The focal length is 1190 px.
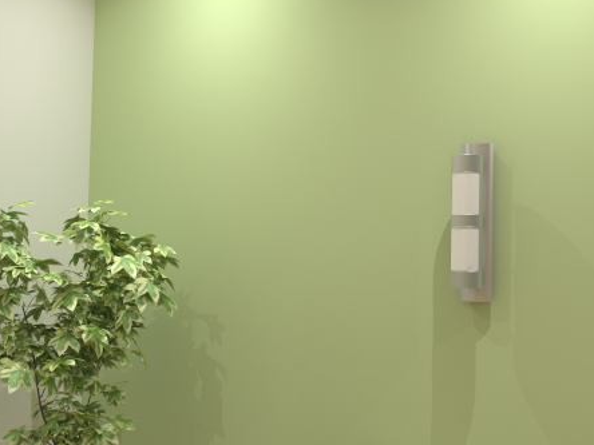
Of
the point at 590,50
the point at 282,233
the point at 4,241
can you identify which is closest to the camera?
the point at 590,50

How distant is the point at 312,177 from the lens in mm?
4777

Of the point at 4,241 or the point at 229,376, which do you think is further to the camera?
the point at 229,376

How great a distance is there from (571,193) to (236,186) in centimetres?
146

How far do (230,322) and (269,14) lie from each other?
1299mm

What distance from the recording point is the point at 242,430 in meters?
4.91

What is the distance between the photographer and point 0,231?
471cm

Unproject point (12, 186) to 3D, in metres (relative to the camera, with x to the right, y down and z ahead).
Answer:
(-1.21, -0.15, 5.02)

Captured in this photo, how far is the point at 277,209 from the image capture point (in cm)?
486

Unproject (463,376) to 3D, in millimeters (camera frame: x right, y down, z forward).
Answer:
(613, 565, 4395)

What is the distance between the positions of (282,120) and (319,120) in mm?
174

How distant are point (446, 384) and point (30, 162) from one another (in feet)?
6.65

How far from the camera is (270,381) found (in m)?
4.85

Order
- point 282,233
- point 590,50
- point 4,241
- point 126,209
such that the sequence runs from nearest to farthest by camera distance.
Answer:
point 590,50, point 4,241, point 282,233, point 126,209

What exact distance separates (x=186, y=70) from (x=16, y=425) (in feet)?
5.52

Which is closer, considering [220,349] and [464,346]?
[464,346]

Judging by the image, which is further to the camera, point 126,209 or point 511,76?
point 126,209

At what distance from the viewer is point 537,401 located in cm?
424

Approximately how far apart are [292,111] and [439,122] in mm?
668

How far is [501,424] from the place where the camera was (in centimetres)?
431

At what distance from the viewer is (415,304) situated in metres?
4.51

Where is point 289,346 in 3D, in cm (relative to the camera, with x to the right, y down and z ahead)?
(-3, 50, 481)

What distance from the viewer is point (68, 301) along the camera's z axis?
4.48m
